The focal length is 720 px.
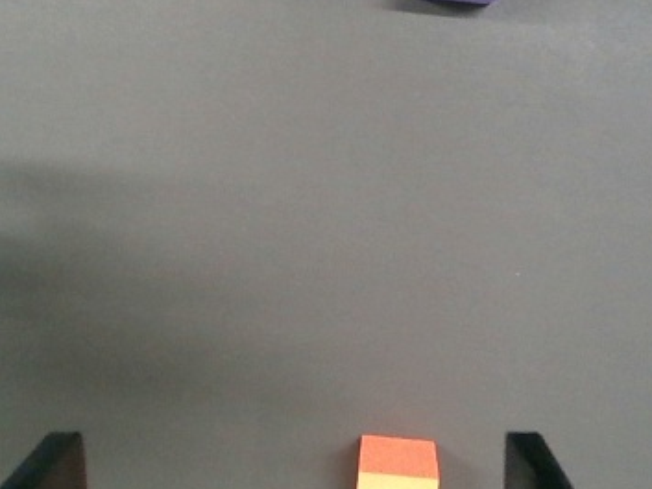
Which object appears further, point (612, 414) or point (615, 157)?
point (612, 414)

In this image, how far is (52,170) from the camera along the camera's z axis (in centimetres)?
58.3

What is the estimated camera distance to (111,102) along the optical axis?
1.861 feet

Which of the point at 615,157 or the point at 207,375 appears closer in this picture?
the point at 615,157

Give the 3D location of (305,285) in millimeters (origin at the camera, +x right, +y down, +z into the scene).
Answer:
(-17, 32, 582)

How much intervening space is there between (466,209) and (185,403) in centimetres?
28.4

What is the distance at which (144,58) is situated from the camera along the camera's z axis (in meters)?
0.558

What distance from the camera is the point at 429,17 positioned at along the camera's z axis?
1.751 ft

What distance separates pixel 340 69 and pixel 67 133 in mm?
228

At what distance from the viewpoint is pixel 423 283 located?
1.882 ft

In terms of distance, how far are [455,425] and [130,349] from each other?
0.278 metres

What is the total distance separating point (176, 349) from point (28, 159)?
198 millimetres

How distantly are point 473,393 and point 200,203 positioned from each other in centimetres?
27.0

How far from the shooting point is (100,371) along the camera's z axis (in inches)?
24.13

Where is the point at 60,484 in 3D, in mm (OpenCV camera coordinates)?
(-53, 47, 144)

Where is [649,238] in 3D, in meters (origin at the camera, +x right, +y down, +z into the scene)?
(0.250, -0.004, 0.552)

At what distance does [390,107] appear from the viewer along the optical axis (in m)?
0.549

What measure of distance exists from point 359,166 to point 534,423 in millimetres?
253

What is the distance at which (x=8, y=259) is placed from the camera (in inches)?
23.68

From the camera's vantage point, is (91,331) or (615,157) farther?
(91,331)

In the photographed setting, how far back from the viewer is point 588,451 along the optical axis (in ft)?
1.932
